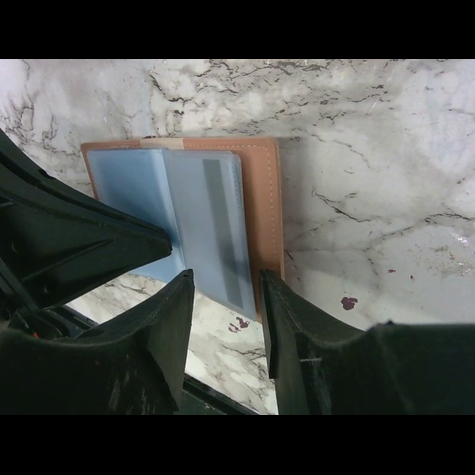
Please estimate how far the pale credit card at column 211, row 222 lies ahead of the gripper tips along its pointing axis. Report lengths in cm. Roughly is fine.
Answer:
approximately 3 centimetres
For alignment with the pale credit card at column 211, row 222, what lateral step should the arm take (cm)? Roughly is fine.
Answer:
left 1 centimetre
